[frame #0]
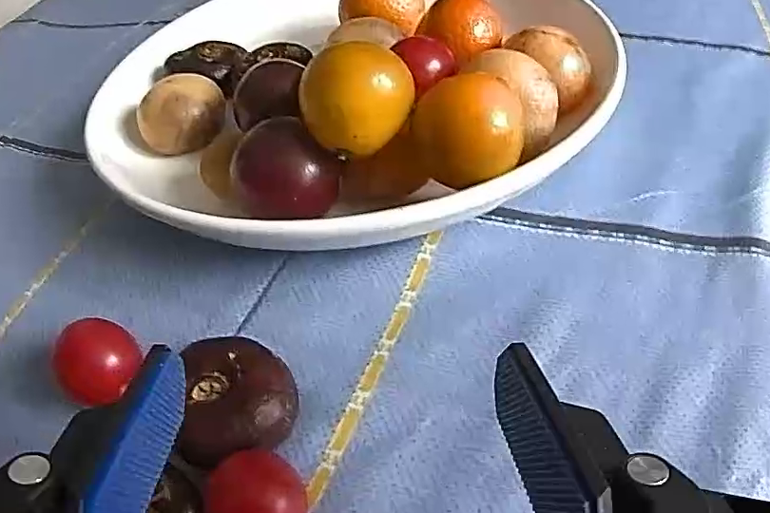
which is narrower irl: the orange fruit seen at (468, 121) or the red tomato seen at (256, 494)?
red tomato
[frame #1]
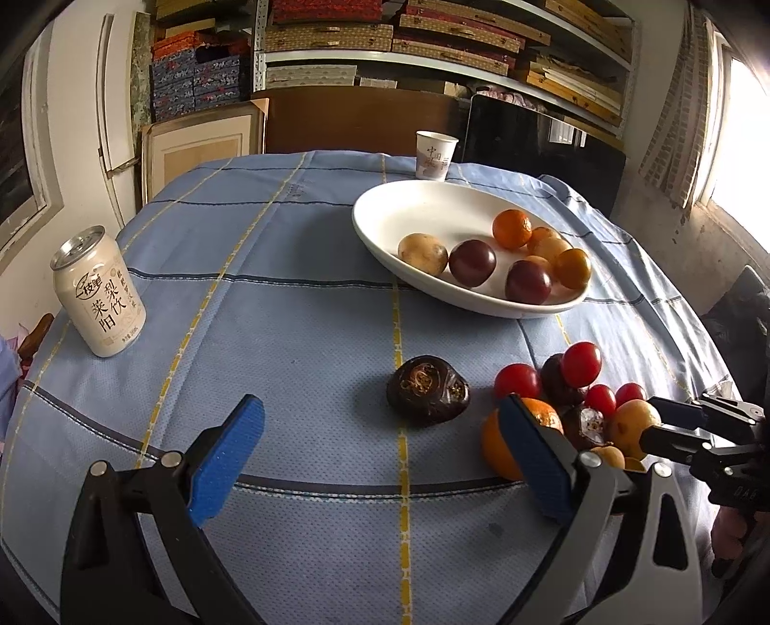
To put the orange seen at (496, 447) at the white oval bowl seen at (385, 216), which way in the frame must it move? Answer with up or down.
up
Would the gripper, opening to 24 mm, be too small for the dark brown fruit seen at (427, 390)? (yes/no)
Yes.
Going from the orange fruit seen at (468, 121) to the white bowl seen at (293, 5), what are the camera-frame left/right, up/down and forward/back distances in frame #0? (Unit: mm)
left 71, then up 104, then forward 186
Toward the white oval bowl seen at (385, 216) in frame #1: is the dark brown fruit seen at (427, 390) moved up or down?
up
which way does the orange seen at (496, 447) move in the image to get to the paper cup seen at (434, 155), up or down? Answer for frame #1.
up
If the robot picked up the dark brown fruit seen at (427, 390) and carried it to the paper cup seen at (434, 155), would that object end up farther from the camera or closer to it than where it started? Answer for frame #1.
farther
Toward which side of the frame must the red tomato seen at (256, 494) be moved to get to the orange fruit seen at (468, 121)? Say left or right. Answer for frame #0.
right
